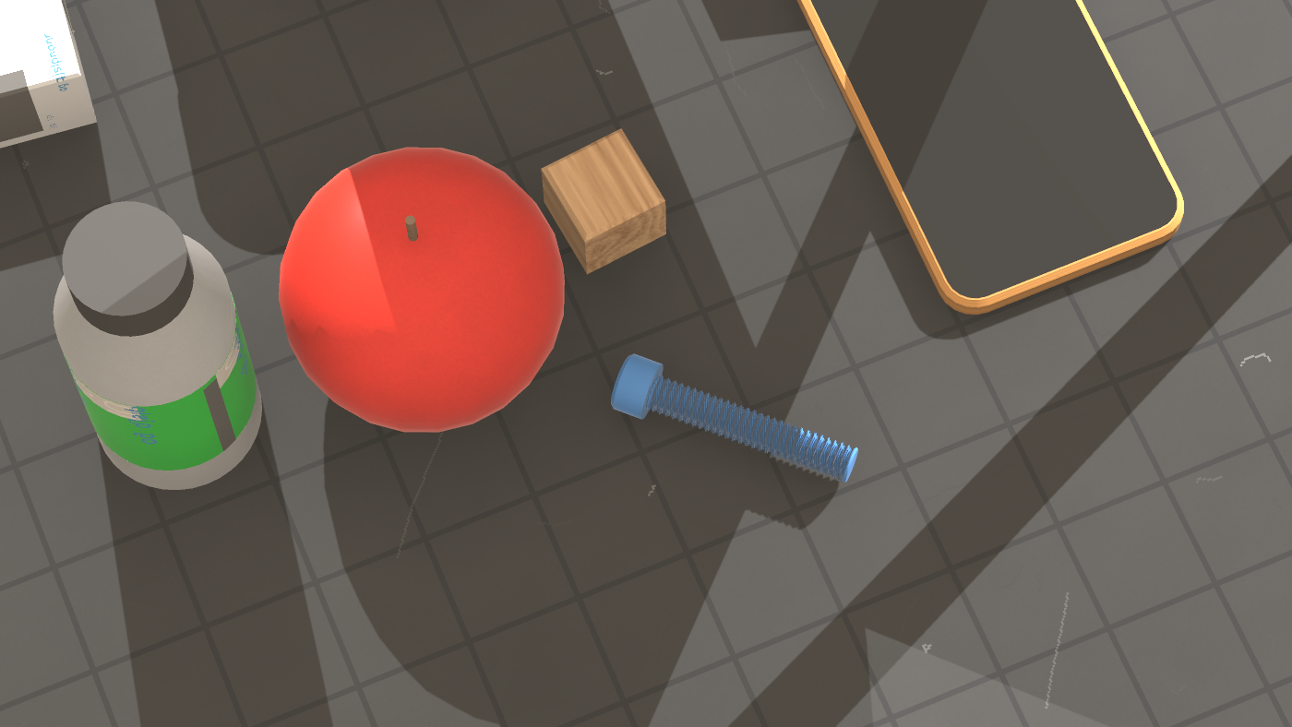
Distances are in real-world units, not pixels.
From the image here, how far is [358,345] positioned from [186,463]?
0.207 ft

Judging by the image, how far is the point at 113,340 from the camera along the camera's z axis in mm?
925

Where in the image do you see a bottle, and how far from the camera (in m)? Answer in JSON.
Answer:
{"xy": [156, 348], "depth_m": 0.928}

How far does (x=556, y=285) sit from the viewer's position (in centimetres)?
97.4

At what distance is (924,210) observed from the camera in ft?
3.347

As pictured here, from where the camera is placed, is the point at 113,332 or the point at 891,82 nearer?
the point at 113,332

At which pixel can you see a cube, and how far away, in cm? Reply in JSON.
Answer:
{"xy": [604, 201], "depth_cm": 100.5}

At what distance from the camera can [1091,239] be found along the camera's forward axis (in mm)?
1016

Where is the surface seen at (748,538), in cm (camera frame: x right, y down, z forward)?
(2.7, 4.6, 99.5)

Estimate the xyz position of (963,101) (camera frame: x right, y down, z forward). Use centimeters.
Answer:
(8.6, -7.1, 103.2)

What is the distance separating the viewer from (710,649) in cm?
98.4

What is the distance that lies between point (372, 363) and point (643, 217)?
0.308ft

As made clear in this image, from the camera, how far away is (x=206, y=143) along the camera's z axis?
1040 mm

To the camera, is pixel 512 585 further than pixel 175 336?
Yes

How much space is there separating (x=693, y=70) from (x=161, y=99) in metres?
0.146

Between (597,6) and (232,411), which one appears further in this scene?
(597,6)

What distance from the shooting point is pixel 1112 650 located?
3.223 ft

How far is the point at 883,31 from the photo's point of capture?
1.040 meters

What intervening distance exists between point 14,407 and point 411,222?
0.448 feet
